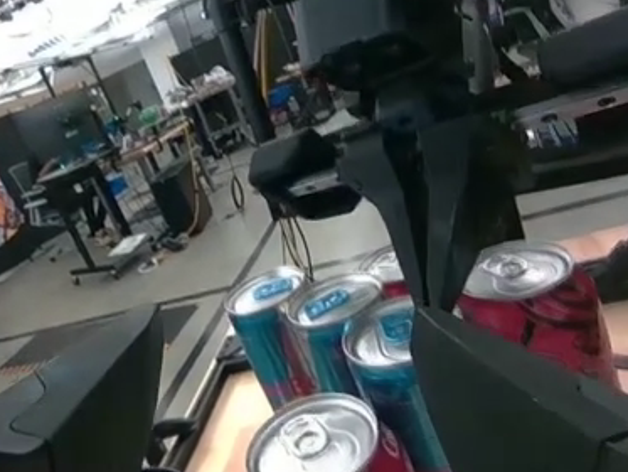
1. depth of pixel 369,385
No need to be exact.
About 0.2 m.
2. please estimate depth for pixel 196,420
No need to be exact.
About 0.7 m.
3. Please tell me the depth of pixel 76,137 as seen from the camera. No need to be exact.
About 4.1 m.
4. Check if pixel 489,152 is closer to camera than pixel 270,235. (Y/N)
Y.
